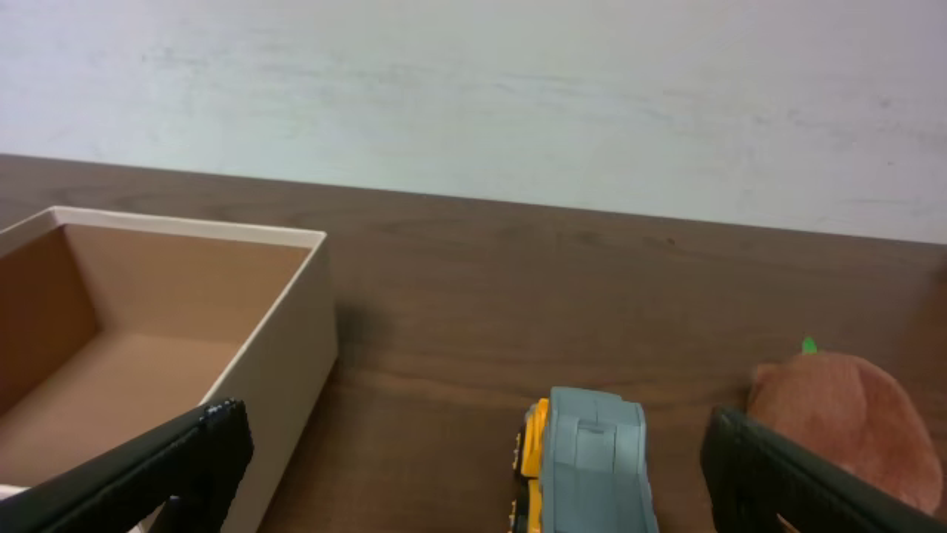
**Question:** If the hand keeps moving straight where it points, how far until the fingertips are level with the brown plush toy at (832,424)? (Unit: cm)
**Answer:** Still 10 cm.

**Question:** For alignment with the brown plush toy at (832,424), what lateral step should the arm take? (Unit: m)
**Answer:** For the brown plush toy at (832,424): 0.17 m to the right.

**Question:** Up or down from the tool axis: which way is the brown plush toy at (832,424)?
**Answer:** In the gripper's own frame, pointing straight at the brown plush toy at (832,424) requires the gripper to move down.

